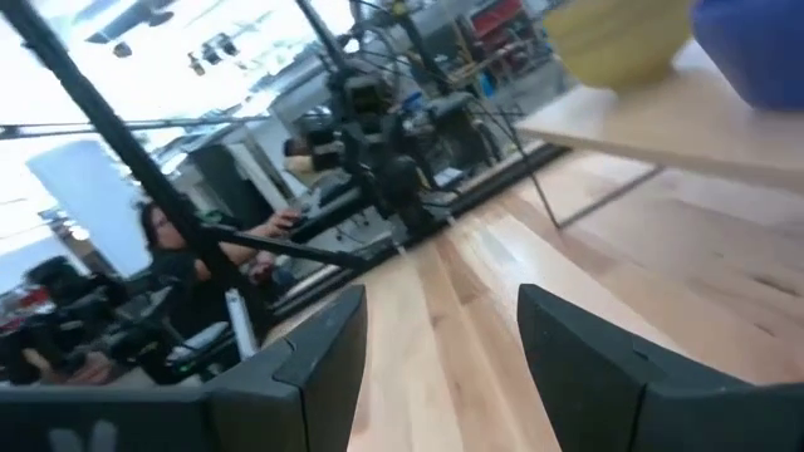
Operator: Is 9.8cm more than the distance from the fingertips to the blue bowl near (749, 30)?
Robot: No.
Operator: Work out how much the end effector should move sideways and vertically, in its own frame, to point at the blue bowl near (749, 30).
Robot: Right 13.3cm and up 7.3cm.
